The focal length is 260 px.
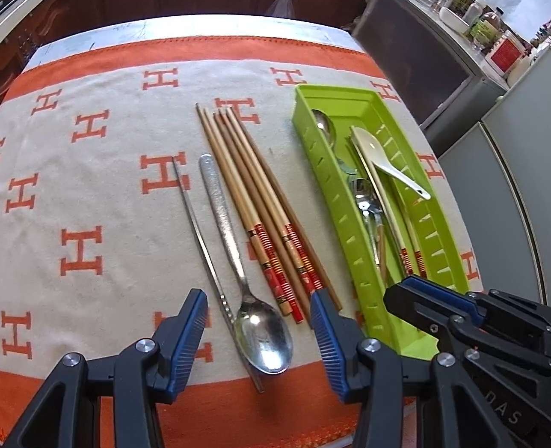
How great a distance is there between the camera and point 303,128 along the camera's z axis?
0.267 meters

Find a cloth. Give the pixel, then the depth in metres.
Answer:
[66, 193], 0.198 metres

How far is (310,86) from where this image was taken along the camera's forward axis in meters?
0.260

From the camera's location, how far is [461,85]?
0.504 metres

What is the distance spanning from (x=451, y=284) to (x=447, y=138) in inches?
24.56

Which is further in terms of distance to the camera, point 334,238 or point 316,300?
point 334,238

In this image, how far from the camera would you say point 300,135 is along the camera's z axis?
28.0 centimetres

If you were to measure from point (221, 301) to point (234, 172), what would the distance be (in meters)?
0.118

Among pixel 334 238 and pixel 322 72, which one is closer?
pixel 334 238

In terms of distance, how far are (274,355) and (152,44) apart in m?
0.432

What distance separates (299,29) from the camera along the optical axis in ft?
1.340

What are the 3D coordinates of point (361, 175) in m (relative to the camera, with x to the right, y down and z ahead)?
(0.096, -0.054, 0.279)

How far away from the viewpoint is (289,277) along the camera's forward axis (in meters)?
0.219

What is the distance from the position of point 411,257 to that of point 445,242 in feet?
0.138

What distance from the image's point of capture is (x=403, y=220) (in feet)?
0.899

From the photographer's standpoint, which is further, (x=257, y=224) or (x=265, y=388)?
(x=257, y=224)

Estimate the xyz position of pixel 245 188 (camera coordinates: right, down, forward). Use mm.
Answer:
(-27, -33, 241)

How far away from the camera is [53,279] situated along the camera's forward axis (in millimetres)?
168
